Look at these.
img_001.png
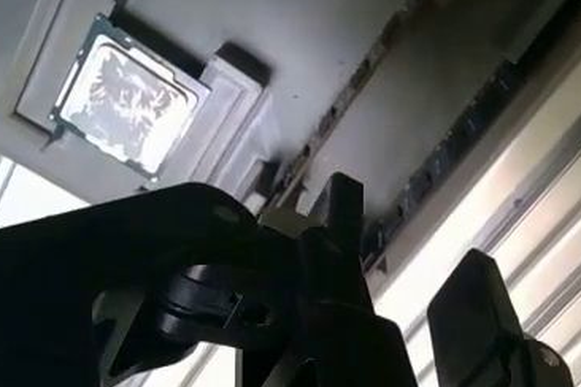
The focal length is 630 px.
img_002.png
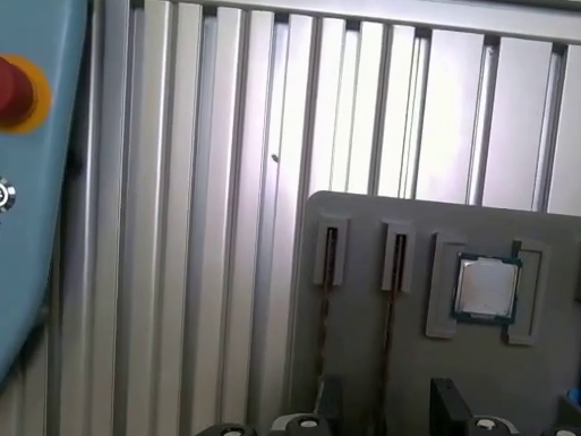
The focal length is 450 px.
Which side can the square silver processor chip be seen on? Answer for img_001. Left.
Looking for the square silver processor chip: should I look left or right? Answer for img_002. Right.
